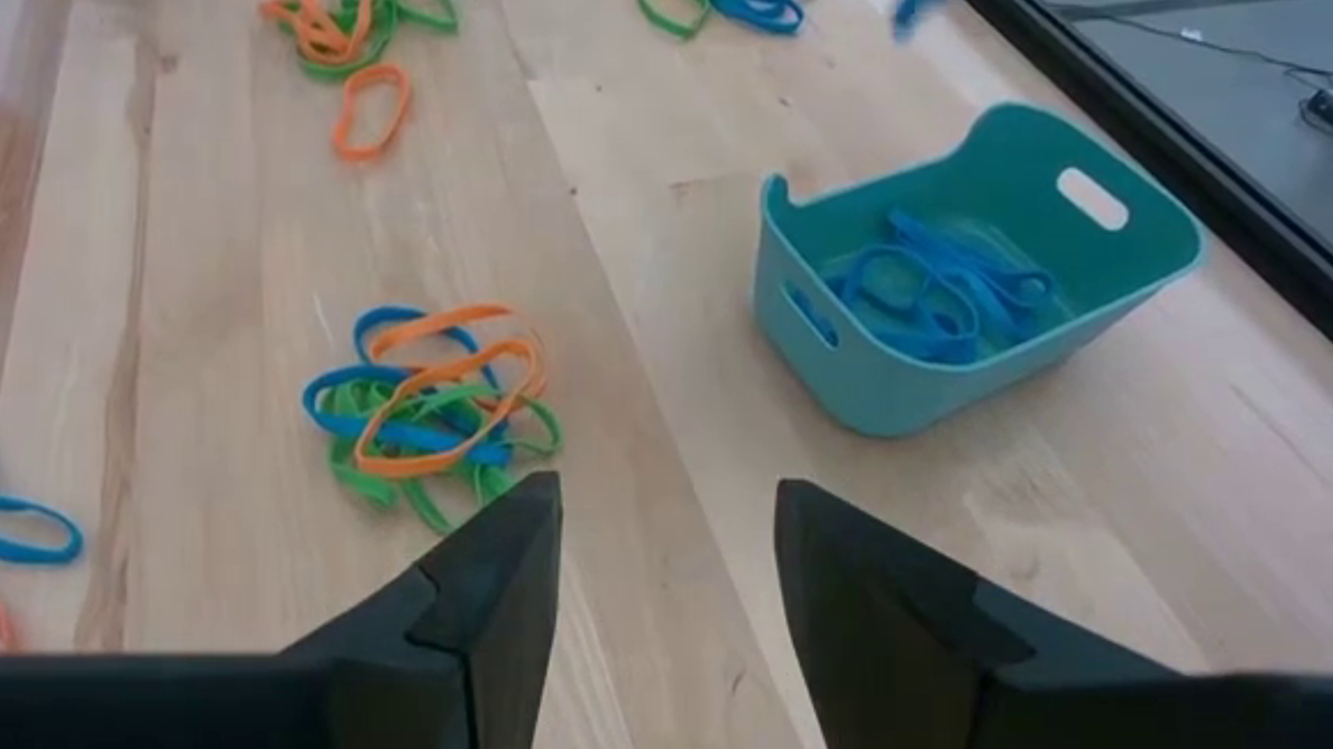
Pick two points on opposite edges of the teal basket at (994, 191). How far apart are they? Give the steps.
Real size ≈ 15.9 cm
Edge pixels: (773, 339), (1124, 163)
Size in pixels = √((1124 − 773)² + (339 − 163)²) = 393 px
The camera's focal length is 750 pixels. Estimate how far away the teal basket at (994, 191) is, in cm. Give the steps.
Depth = focal length × real size / size in pixels = 750 × 15.9 / 393 = 30.3 cm
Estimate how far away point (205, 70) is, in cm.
39.1
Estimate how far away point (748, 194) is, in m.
0.36
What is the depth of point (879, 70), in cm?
43.0
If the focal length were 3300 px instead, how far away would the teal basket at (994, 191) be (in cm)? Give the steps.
Depth = focal length × real size / size in pixels = 3300 × 15.9 / 393 = 133.5 cm
